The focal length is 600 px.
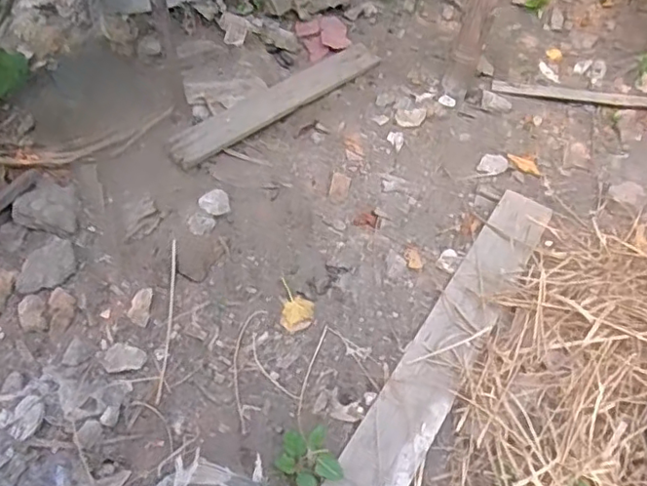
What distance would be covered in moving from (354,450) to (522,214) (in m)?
0.60

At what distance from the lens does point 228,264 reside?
1157 mm

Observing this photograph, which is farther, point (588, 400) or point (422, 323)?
point (422, 323)

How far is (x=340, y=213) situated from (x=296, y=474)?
21.25 inches

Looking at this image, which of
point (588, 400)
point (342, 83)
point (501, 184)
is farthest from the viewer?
point (342, 83)

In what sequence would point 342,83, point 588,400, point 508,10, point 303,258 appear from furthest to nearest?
point 508,10, point 342,83, point 303,258, point 588,400

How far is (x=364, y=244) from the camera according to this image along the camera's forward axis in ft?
3.88

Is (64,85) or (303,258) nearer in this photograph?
(303,258)

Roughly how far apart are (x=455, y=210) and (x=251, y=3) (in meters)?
0.75

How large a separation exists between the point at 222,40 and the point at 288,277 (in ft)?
2.24

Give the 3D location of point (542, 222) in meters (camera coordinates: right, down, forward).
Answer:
(0.440, -0.040, 1.202)

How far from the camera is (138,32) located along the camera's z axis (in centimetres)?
141.7

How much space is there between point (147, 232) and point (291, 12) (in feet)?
2.37

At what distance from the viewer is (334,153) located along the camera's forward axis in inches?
51.78

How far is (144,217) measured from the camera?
119.9cm

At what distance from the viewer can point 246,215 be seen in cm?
121.1

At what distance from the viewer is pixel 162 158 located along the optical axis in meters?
1.28

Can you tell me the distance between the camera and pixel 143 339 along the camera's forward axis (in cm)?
105.3

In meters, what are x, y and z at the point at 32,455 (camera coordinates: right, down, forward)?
(-0.443, 0.323, 0.911)

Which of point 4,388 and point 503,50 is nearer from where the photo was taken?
point 4,388

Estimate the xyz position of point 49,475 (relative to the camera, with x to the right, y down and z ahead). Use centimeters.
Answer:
(-40.6, 34.4, 88.4)

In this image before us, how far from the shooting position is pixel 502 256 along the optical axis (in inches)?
45.04

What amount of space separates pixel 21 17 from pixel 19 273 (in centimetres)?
68.7
